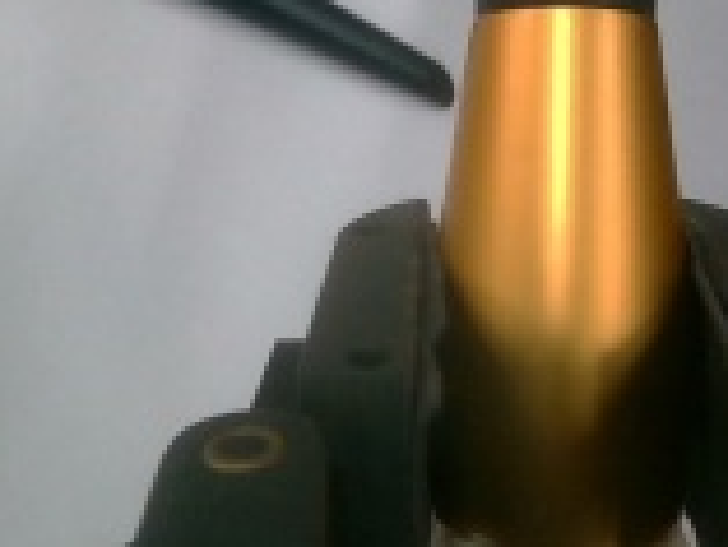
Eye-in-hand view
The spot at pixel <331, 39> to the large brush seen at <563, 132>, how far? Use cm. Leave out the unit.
16.5

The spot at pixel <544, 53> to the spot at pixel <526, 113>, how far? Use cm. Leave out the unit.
0.5

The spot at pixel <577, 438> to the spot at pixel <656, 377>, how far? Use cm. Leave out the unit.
0.8

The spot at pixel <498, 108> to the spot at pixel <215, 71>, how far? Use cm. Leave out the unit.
16.8

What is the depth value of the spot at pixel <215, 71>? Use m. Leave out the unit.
0.237

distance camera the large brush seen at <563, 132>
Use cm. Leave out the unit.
7.6

